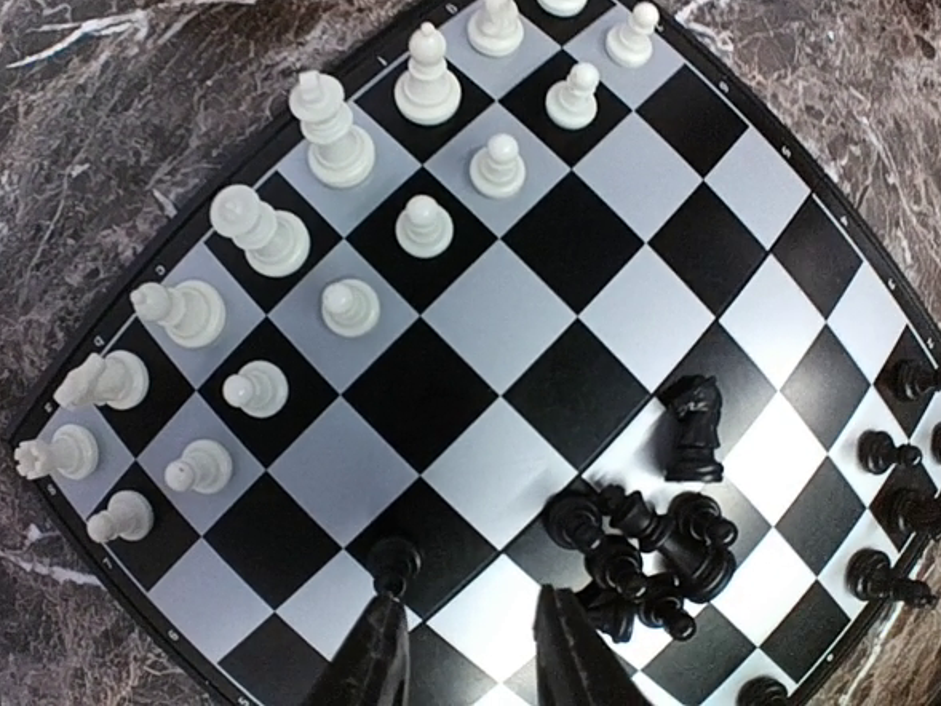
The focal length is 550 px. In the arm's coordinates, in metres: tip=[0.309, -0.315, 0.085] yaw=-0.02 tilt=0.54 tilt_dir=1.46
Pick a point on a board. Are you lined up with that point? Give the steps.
Board: pixel (676, 241)
Spot straight below the gripper: (461, 539)
Gap right in the picture ≈ 0.068 m
Gap up in the picture ≈ 0.085 m
Picture right, in the arm's axes = (cos(yaw), sin(yaw)) = (cos(-0.02), sin(-0.02)) = (1.000, -0.020)
Picture up, in the arm's axes = (-sin(yaw), cos(yaw)) = (0.020, 1.000)
Move = gap right * picture right + gap up * picture up = 0.068 * (1.000, -0.020) + 0.085 * (0.020, 1.000) = (0.070, 0.084) m
Target = tip + move = (0.309, -0.315) + (0.070, 0.084) = (0.379, -0.231) m
Length of the move = sqrt(0.070^2 + 0.084^2) = 0.109 m
Lined up (within 0.02 m)? 0.109 >= 0.02, so no
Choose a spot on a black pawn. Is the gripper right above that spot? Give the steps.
Black pawn: pixel (879, 454)
Spot straight below the gripper: (461, 539)
Gap right in the picture ≈ 0.144 m
Gap up in the picture ≈ 0.014 m
Picture right, in the arm's axes = (cos(yaw), sin(yaw)) = (cos(-0.02), sin(-0.02)) = (1.000, -0.020)
Picture up, in the arm's axes = (-sin(yaw), cos(yaw)) = (0.020, 1.000)
Move = gap right * picture right + gap up * picture up = 0.144 * (1.000, -0.020) + 0.014 * (0.020, 1.000) = (0.144, 0.011) m
Target = tip + move = (0.309, -0.315) + (0.144, 0.011) = (0.453, -0.304) m
Length of the move = sqrt(0.144^2 + 0.011^2) = 0.144 m
Lined up (within 0.02 m)? 0.144 >= 0.02, so no
